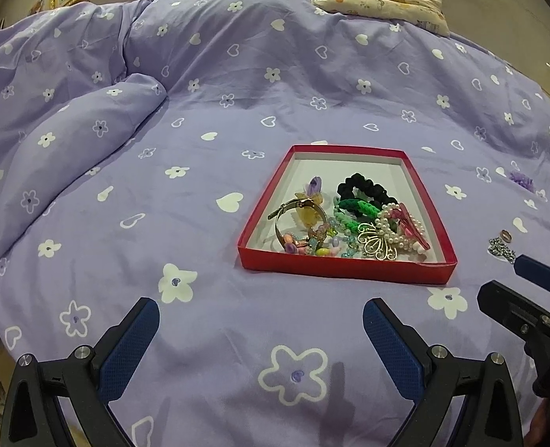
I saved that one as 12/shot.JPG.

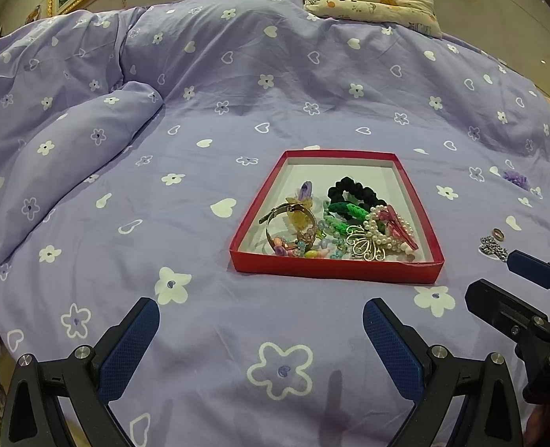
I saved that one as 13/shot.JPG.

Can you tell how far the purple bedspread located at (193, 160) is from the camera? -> 46.4 cm
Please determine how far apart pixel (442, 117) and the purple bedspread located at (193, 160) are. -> 66.4 cm
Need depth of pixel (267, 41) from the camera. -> 51.7 cm
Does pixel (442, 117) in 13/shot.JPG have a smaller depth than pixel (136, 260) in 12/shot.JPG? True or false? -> False
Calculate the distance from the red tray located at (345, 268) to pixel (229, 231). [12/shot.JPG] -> 14.1 cm
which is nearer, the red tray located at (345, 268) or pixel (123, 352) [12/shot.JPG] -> Pixel (123, 352)
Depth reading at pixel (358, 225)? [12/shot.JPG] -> 26.2 cm
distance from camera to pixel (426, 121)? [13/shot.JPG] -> 53.1 cm
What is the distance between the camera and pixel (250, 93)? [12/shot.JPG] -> 56.6 cm
